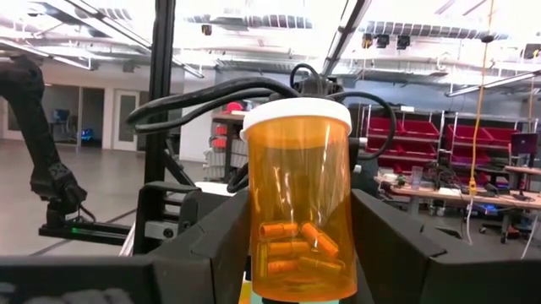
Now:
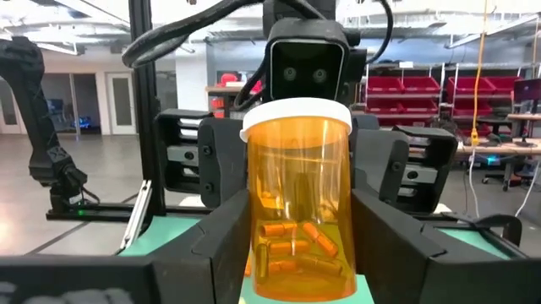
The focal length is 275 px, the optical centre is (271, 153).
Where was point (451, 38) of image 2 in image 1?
[451, 87]
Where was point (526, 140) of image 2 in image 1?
[523, 193]
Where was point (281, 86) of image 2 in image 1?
moved
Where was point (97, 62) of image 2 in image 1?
[108, 79]
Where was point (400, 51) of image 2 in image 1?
[401, 95]
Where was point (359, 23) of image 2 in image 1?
[364, 65]
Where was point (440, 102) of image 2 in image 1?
[439, 148]
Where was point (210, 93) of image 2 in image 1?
[215, 119]
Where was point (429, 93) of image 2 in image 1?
[429, 137]
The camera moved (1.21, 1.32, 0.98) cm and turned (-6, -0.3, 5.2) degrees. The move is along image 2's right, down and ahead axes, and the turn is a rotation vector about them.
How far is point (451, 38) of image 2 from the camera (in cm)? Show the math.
Same point in image 1: (451, 87)
Lens distortion: small
Without the rotation = (451, 87) rotated by (6, 0.3, -5.2) degrees = (451, 38)
Shift in x = 451 − 451 = 0 px, too small to triangulate
Depth by eye ≈ 465.7 cm
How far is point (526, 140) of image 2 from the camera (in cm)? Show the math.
Same point in image 1: (523, 193)
Lens distortion: small
Without the rotation = (523, 193) rotated by (6, 0.3, -5.2) degrees = (526, 141)
Shift in y = 141 − 140 = 1 px, too small to triangulate
Depth by eye ≈ 246.3 cm
